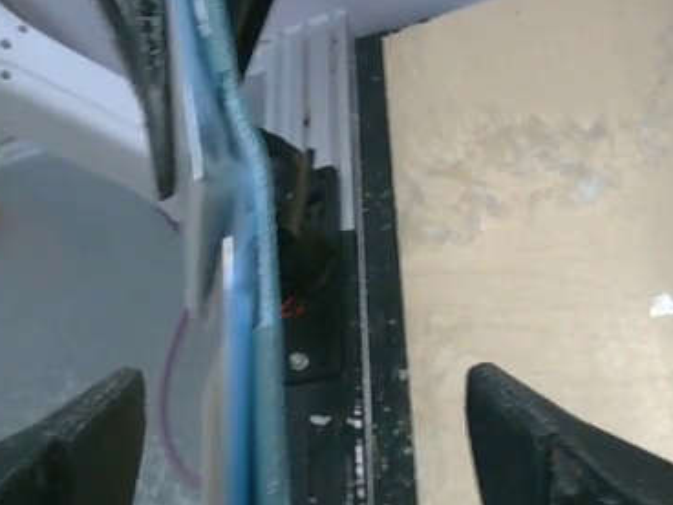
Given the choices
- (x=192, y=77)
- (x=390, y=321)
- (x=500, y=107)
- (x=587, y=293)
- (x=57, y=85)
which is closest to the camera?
(x=192, y=77)

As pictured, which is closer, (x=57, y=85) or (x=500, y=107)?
(x=57, y=85)

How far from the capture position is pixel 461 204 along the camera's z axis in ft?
1.930

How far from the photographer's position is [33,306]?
73.8 centimetres

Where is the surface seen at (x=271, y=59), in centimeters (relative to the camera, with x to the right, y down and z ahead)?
(-6.9, -20.2, 76.9)

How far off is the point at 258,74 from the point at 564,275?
0.404 meters

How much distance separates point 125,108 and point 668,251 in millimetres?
374

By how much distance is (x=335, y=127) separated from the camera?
684 mm

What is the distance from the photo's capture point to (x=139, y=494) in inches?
22.57

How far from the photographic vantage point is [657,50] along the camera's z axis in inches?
22.88

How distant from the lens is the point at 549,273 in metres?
0.527

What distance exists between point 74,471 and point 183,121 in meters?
0.066

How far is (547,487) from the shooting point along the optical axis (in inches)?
3.71

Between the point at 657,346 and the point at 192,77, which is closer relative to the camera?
the point at 192,77

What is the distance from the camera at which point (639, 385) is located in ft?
1.519

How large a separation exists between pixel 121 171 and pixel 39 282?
0.347m

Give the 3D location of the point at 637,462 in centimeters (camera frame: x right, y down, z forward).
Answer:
(3.8, 2.7, 9.1)

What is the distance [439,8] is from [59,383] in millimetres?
524

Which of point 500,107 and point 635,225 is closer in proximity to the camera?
point 635,225

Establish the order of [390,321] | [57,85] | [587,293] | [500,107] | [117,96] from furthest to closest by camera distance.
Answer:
[500,107], [390,321], [587,293], [117,96], [57,85]

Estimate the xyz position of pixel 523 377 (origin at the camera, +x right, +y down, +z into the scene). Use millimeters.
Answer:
(129, 87, 497)

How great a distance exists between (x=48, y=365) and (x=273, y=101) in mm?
345

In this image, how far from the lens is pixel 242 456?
0.106 m
